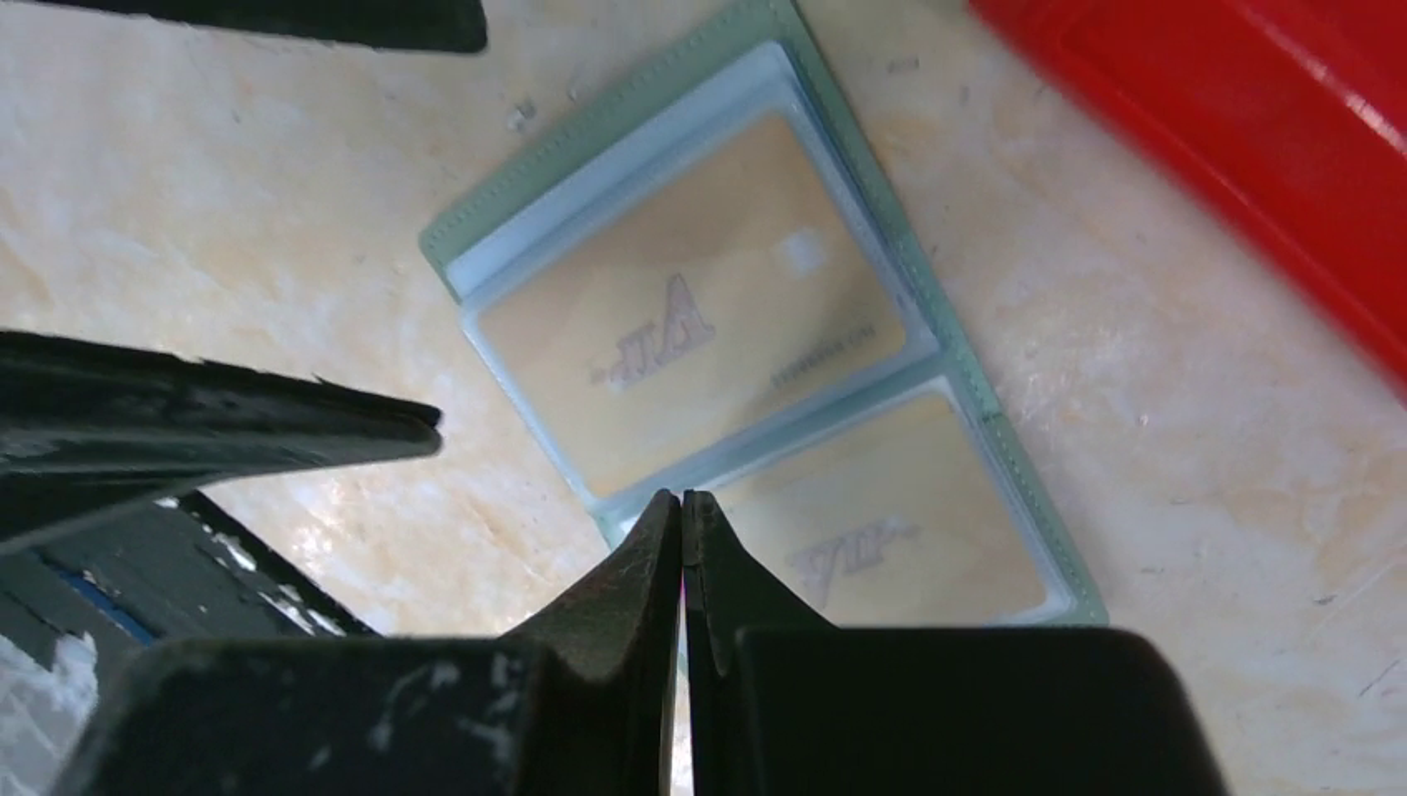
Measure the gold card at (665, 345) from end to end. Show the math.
Actual size ≈ 8.8 cm
Edge pixels: (544, 428), (845, 224)
Size in pixels = √((845 − 544)² + (428 − 224)²) = 364 px
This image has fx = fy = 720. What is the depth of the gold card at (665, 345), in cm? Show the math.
Distance = focal length × actual size / size in pixels = 720 × 8.8 / 364 = 17.4 cm
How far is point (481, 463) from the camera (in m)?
0.199
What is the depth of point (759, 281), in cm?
16.0
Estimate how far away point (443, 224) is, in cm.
17.9
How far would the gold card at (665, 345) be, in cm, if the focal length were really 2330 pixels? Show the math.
Distance = focal length × actual size / size in pixels = 2330 × 8.8 / 364 = 56.3 cm
